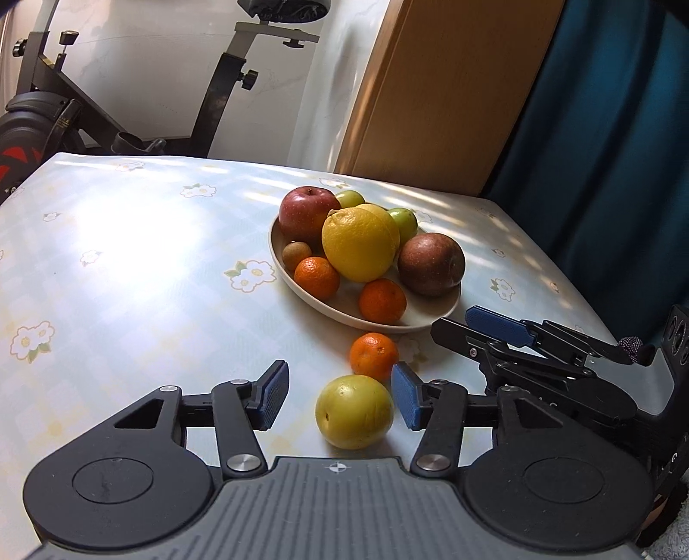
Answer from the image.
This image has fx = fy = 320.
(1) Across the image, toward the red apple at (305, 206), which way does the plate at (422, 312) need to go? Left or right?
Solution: left
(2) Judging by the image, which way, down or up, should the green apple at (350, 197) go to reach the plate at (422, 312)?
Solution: down
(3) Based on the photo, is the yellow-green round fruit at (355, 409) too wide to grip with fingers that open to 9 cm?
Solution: No
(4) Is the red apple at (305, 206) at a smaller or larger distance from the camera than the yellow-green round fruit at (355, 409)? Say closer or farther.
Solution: farther
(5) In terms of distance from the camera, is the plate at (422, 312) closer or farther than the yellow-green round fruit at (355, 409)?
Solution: farther
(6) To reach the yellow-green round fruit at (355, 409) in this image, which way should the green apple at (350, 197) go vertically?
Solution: down
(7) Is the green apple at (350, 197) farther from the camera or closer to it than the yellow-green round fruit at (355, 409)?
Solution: farther
